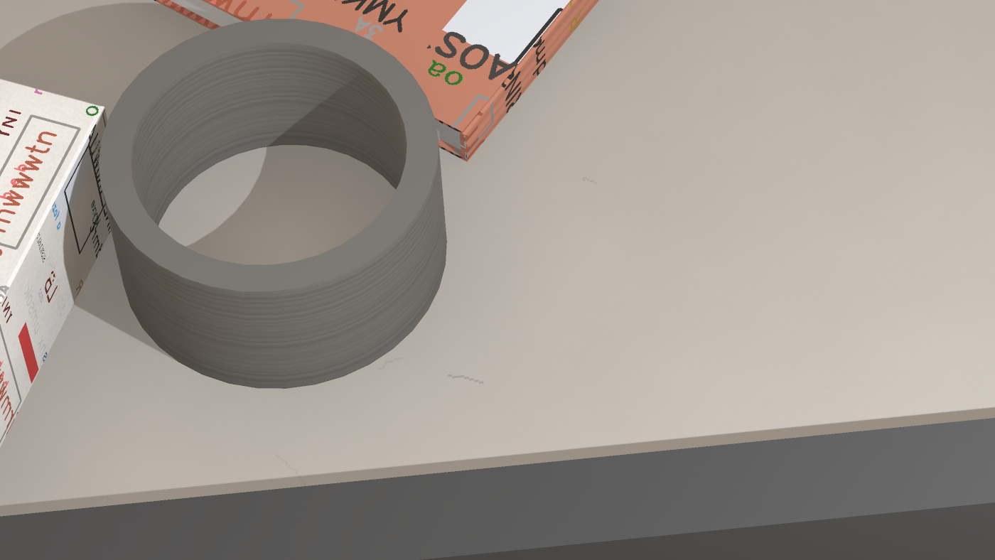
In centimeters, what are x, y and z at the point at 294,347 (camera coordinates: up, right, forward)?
(-1.9, -5.5, 91.6)

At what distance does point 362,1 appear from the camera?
99.1cm

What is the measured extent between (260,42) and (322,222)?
58mm

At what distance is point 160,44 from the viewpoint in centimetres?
100.3

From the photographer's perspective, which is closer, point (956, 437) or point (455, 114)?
point (956, 437)

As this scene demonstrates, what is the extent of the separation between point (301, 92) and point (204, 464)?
0.374ft

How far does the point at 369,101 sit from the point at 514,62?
53mm

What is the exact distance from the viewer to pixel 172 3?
1010 mm

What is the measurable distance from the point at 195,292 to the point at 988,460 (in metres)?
0.28

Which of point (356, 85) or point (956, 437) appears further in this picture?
point (356, 85)

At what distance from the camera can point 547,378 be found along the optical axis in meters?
0.93

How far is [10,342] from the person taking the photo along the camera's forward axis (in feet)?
2.98

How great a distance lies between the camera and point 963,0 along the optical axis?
100.1cm

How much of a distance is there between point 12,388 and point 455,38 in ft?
0.56

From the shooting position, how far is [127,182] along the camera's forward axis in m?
0.91

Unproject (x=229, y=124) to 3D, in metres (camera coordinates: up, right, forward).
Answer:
(0.045, -0.077, 0.966)

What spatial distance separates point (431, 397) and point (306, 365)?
3.6 centimetres

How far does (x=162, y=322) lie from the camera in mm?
926

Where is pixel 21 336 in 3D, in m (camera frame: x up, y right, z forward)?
(-0.015, -0.130, 0.916)

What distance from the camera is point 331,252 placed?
0.90 meters
